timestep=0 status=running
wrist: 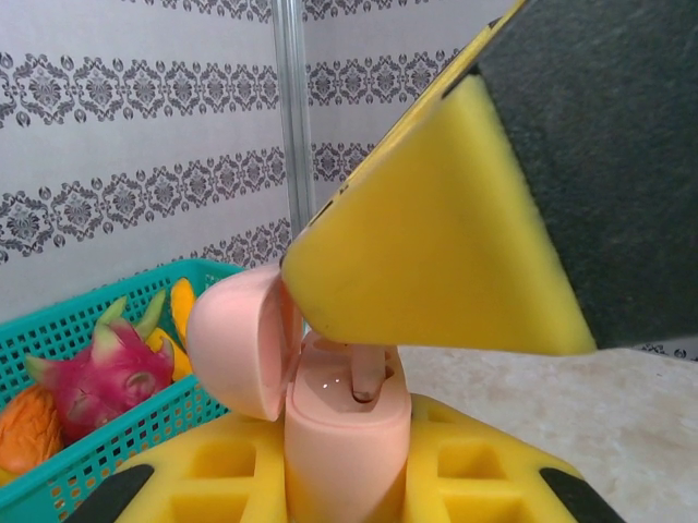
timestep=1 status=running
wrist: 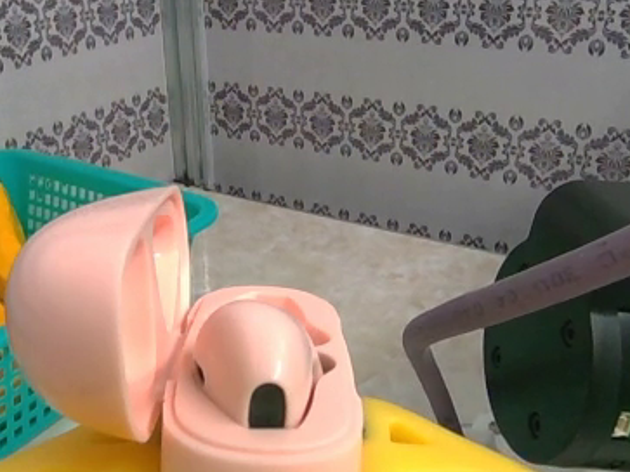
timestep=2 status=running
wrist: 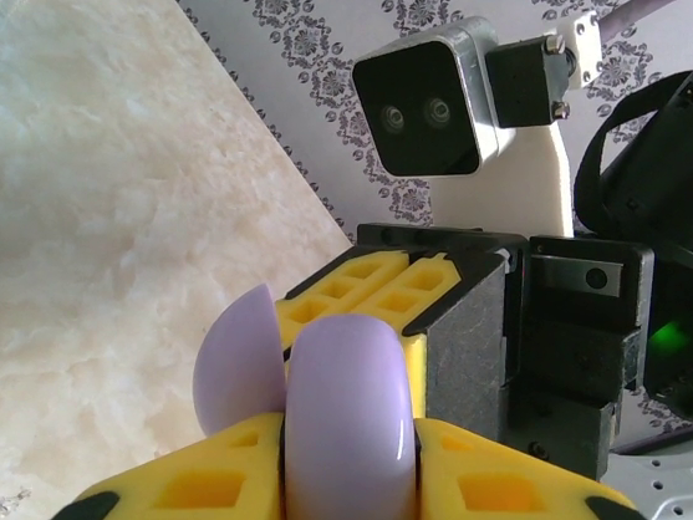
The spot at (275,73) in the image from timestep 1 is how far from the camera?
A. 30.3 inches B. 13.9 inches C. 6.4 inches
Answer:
A
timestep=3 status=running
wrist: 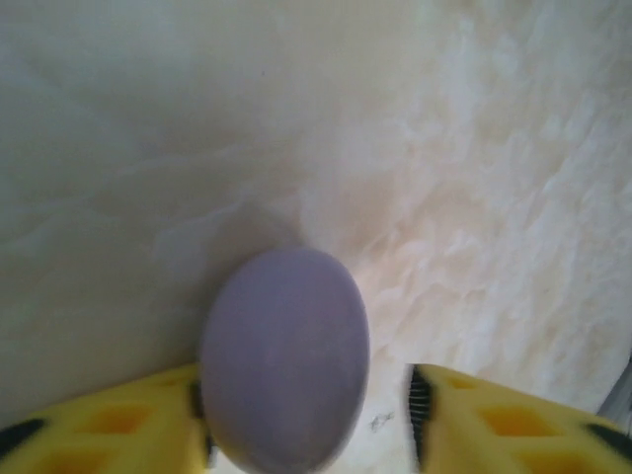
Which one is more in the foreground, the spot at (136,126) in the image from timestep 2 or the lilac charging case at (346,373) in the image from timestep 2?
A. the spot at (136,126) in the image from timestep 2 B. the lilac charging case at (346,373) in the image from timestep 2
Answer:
B
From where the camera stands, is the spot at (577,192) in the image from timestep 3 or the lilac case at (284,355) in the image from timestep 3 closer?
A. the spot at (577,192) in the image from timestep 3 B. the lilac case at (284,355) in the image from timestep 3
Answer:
B
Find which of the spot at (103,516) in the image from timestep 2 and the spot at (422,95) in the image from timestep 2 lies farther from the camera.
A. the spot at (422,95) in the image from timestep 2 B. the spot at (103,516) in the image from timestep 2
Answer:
A
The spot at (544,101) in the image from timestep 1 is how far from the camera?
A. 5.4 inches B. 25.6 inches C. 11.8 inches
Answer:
B
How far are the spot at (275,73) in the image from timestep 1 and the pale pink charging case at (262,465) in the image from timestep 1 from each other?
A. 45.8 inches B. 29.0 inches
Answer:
B
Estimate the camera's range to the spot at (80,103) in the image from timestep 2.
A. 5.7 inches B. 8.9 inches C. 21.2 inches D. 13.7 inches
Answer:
D
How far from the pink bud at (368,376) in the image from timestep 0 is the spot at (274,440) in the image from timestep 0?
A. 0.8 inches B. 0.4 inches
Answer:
A
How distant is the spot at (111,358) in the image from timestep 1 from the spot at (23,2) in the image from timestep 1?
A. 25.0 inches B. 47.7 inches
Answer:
A
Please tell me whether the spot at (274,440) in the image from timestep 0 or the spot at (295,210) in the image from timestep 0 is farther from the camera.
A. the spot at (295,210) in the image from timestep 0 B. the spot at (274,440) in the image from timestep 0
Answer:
A
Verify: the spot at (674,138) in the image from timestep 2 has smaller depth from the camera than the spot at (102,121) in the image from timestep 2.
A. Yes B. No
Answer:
A
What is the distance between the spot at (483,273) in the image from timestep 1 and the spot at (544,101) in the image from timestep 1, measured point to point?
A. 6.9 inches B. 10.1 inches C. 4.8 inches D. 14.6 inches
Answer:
A
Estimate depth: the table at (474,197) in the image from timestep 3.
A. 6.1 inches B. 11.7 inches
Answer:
A
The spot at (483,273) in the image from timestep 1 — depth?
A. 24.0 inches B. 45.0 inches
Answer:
A
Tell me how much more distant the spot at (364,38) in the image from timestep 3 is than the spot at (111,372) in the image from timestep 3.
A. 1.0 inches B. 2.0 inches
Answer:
A
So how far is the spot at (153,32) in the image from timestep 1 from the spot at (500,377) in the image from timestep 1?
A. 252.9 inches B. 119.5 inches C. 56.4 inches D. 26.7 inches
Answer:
D
